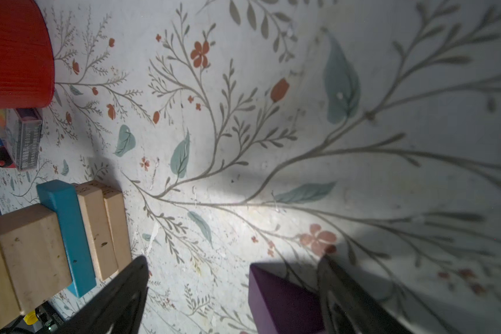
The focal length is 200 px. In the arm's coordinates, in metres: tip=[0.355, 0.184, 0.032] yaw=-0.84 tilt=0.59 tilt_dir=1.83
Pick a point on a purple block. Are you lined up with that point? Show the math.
Purple block: at (281, 299)
Going straight down, the gripper lands at: (251, 240)
Gap right in the picture ≈ 0.022 m
Gap up in the picture ≈ -0.017 m
Picture right, in the arm's axes = (cos(yaw), sin(yaw)) = (cos(-0.84), sin(-0.84)) = (0.667, -0.745)
Picture up, in the arm's axes = (-sin(yaw), cos(yaw)) = (0.745, 0.667)
Move = gap right × picture right + gap up × picture up = 0.022 × (0.667, -0.745) + (-0.017) × (0.745, 0.667) = (0.002, -0.028) m
Goal = tip + move = (0.355, 0.184) + (0.002, -0.028) = (0.357, 0.156) m
Distance to move = √(0.002² + (-0.028)²) = 0.028 m
Lined up (within 0.02 m)? 0.028 ≥ 0.02, so no
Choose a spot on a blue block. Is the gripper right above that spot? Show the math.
Blue block: at (64, 221)
Going straight down, the gripper lands at: (251, 240)
Gap right in the picture ≈ -0.134 m
Gap up in the picture ≈ -0.007 m, after correcting for the viewing angle (in raw pixels, the point is above the landing spot)
Picture right, in the arm's axes = (cos(yaw), sin(yaw)) = (cos(-0.84), sin(-0.84)) = (0.667, -0.745)
Picture up, in the arm's axes = (-sin(yaw), cos(yaw)) = (0.745, 0.667)
Move = gap right × picture right + gap up × picture up = -0.134 × (0.667, -0.745) + (-0.007) × (0.745, 0.667) = (-0.095, 0.095) m
Goal = tip + move = (0.355, 0.184) + (-0.095, 0.095) = (0.260, 0.279) m
Distance to move = √((-0.095)² + 0.095²) = 0.134 m
Lined up (within 0.02 m)? 0.134 ≥ 0.02, so no
